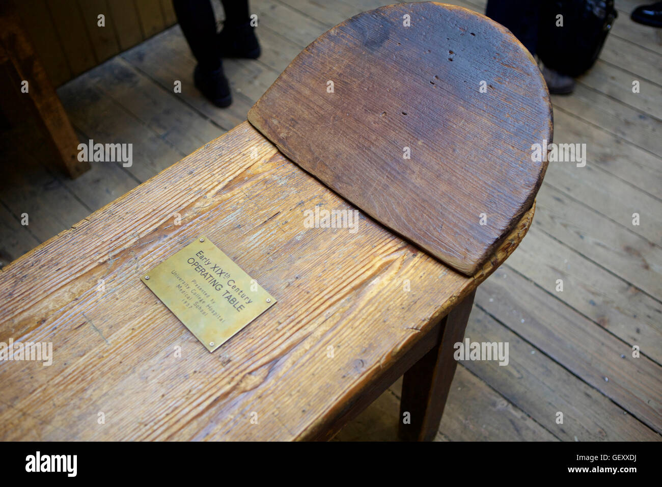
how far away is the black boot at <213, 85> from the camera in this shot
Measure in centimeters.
271.3
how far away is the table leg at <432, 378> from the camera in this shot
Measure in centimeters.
161.2
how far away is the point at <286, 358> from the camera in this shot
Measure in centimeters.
127.0
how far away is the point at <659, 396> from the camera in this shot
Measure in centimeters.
195.4
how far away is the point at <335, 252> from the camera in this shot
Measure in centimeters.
138.5
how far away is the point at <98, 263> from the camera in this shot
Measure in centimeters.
138.4
